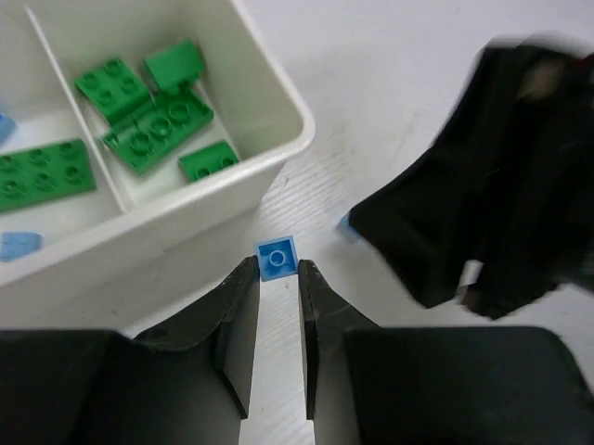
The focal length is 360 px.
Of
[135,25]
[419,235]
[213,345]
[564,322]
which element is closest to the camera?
[213,345]

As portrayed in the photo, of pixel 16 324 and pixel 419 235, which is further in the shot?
pixel 16 324

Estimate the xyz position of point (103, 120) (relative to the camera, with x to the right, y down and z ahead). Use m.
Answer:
(-0.125, -0.069, 0.231)

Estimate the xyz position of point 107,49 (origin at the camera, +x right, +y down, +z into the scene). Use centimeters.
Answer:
(-11.7, -10.9, 21.9)

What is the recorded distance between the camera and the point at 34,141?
22.3cm

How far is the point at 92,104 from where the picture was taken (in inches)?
8.85

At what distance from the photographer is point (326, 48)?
0.289 m

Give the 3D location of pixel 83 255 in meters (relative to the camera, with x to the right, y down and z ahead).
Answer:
(-0.081, 0.010, 0.135)

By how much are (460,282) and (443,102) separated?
7.79 inches

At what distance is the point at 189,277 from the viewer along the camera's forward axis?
224 millimetres

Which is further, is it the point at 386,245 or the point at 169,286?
the point at 169,286

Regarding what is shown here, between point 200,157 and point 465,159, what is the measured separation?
0.153 meters

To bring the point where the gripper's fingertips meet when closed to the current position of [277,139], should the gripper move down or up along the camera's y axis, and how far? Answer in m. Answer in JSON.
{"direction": "up", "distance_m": 0.062}

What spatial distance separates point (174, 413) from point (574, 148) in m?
0.125

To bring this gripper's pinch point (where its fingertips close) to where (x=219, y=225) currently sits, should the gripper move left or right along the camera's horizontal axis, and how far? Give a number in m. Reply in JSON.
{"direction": "left", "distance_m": 0.046}

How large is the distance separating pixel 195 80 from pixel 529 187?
20.3cm

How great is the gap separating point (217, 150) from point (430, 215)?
0.133 m

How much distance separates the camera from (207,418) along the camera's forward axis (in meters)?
0.071

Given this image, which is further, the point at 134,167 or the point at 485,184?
the point at 134,167

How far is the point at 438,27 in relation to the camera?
31.9 centimetres

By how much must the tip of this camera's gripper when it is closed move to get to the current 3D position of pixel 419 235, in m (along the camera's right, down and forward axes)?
(0.059, -0.013, 0.010)

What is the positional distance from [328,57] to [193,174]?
0.152 metres

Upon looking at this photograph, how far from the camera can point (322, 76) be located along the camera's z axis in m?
0.281

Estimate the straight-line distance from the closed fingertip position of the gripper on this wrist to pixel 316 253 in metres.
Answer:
0.096

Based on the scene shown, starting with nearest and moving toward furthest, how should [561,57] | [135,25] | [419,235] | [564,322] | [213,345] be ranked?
[213,345]
[561,57]
[419,235]
[135,25]
[564,322]

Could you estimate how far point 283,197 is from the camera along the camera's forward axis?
24.9cm

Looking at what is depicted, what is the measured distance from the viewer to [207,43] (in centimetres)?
21.5
